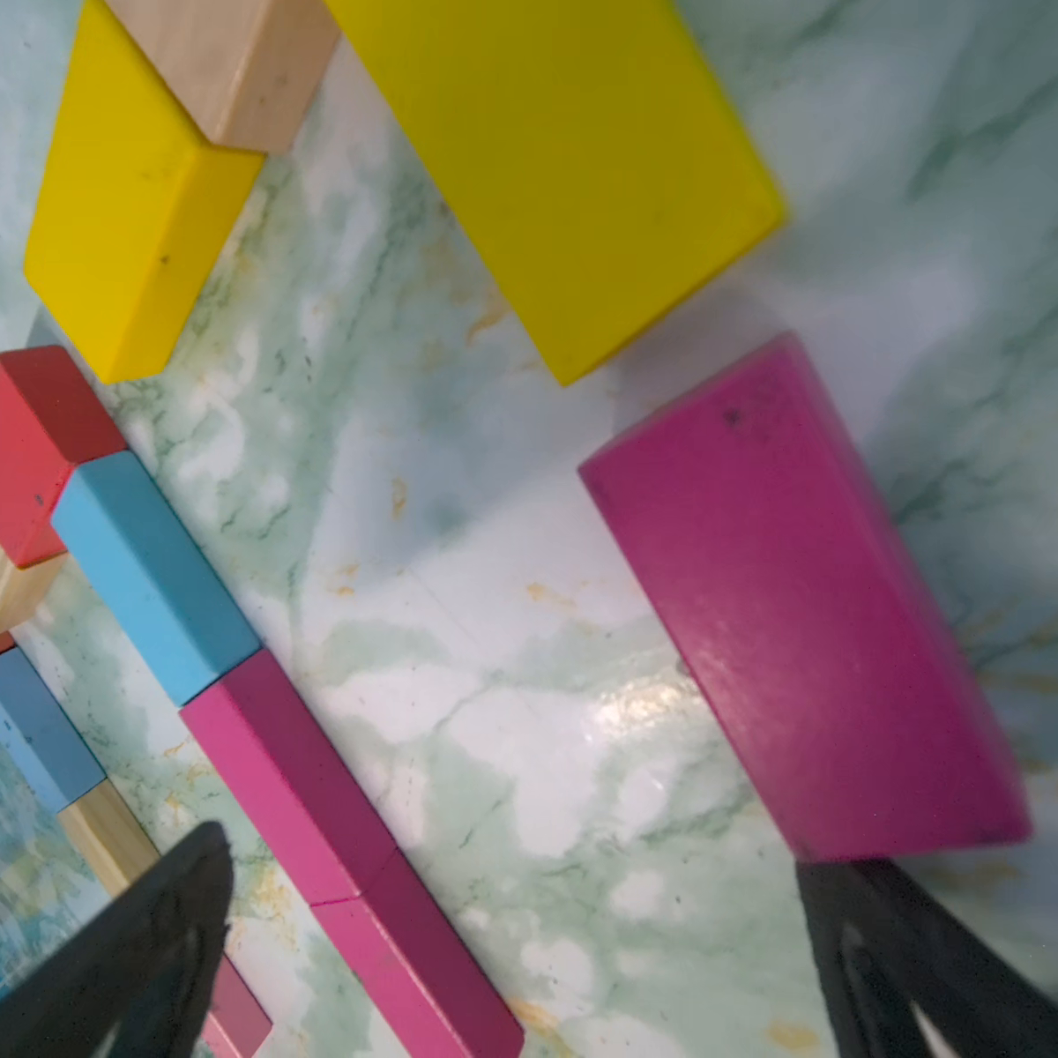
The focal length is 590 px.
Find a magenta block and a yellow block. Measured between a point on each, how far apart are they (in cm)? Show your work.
Magenta block: pixel (435, 997), depth ≈ 14.5 cm
Yellow block: pixel (141, 196), depth ≈ 9.8 cm
Difference across the image ≈ 16.6 cm
Depth difference = 14.5 − 9.8 = 4.7 cm
Total distance = √(difference across the image² + depth difference²) = √(16.6² + 4.7²) = 17.3 cm
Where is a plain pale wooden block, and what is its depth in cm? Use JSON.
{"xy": [241, 56], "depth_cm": 8.2}
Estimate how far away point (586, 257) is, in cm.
6.7
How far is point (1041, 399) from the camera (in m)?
0.065
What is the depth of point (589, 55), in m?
0.060
